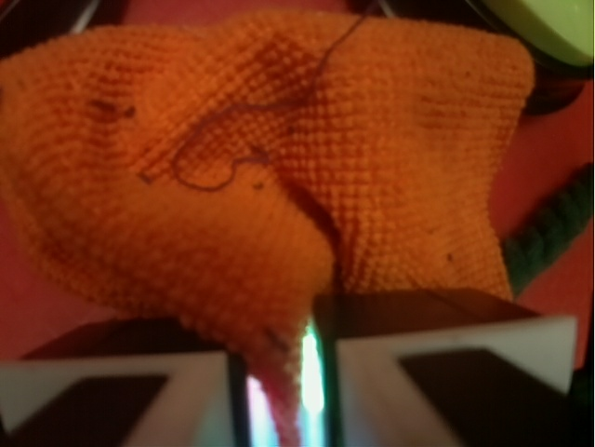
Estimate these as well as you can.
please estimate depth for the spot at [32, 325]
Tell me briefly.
Approximately 72 millimeters.
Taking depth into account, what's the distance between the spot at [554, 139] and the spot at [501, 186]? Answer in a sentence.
My estimate is 26 millimeters.
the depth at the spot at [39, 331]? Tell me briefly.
73 millimeters from the camera.
